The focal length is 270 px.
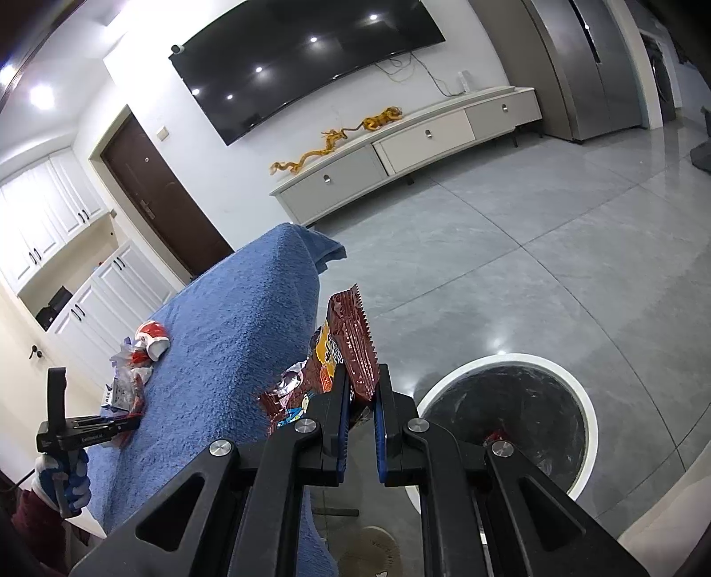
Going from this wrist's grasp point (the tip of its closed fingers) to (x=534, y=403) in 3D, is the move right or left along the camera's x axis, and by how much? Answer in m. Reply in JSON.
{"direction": "right", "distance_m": 0.246}

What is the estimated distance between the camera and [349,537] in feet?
1.409

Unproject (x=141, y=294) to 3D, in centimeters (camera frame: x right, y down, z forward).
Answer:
(-210.6, -7.7, 202.5)

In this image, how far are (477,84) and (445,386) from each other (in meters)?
1.975

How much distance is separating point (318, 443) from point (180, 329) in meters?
0.454

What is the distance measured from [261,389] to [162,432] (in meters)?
0.144

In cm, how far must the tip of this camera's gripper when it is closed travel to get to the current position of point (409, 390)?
56.6

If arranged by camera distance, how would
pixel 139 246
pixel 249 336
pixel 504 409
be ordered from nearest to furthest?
pixel 249 336
pixel 504 409
pixel 139 246

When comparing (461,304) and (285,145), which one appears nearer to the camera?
(461,304)

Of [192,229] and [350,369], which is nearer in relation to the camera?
[350,369]

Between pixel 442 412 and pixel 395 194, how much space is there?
1.458 m

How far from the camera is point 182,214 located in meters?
2.229

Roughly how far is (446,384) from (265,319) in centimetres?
24.2

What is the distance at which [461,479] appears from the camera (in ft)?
0.179

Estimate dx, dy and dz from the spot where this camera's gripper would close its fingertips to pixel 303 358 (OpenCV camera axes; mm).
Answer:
(-73, 33, 205)

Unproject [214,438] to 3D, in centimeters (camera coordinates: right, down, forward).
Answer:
(-12.3, 11.4, 18.7)

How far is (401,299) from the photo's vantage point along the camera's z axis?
2.950 ft

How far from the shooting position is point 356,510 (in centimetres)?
47.5

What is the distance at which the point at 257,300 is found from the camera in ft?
1.062

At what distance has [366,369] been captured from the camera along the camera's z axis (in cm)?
11.1

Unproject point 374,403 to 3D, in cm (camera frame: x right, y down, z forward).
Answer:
(0.5, 3.7, 9.6)

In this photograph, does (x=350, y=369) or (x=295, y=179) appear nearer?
(x=350, y=369)

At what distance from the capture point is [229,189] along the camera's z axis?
1.621m

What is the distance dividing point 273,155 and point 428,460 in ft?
6.088

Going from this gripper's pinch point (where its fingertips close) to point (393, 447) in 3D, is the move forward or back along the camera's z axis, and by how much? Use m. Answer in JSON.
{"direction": "back", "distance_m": 0.056}

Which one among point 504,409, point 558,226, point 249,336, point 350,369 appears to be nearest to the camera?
point 350,369

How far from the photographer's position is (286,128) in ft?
4.670
